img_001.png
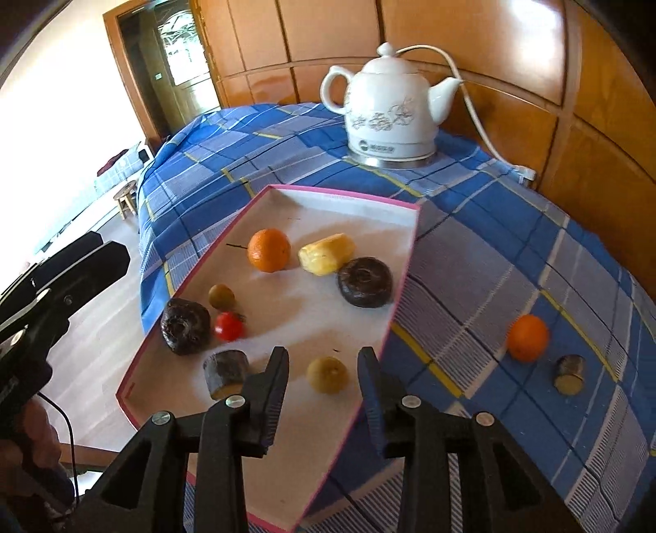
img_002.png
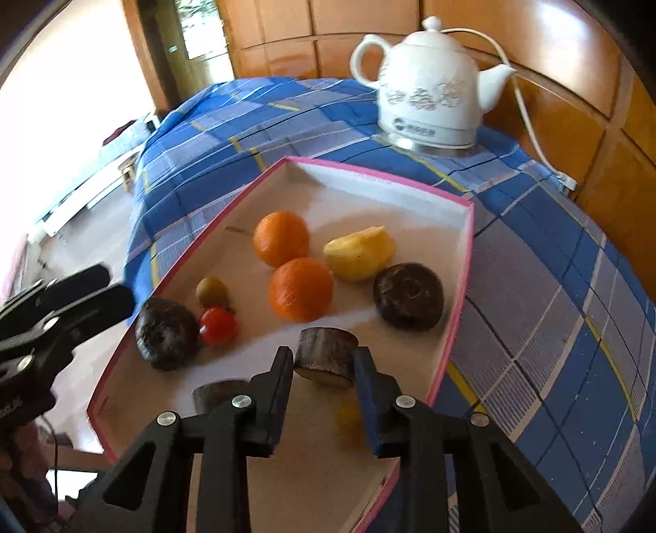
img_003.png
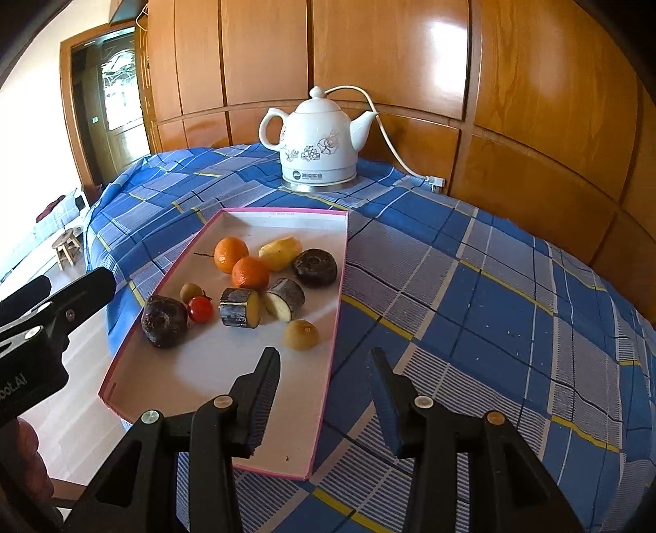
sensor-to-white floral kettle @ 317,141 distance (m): 0.377
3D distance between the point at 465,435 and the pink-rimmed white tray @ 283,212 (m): 0.327
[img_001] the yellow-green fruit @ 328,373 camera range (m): 0.159
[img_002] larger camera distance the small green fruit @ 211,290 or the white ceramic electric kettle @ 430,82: white ceramic electric kettle
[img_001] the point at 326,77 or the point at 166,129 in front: point at 326,77
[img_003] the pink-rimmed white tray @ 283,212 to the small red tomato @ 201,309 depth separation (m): 0.115
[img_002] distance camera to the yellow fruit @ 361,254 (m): 0.153
